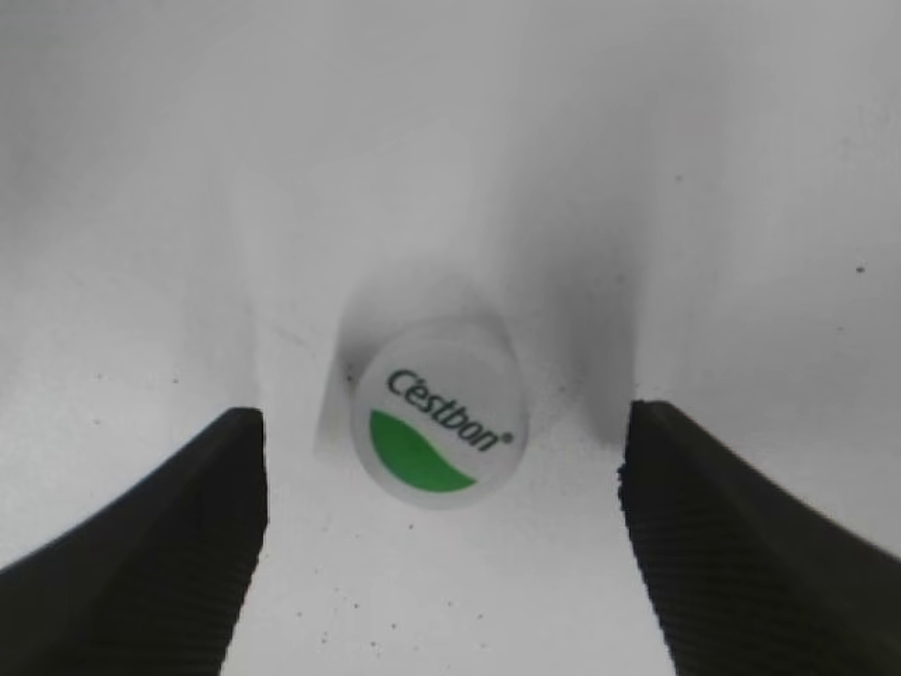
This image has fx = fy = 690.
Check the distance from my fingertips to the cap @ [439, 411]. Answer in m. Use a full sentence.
Measured from the fingertips, the cap @ [439, 411] is 0.014 m away.
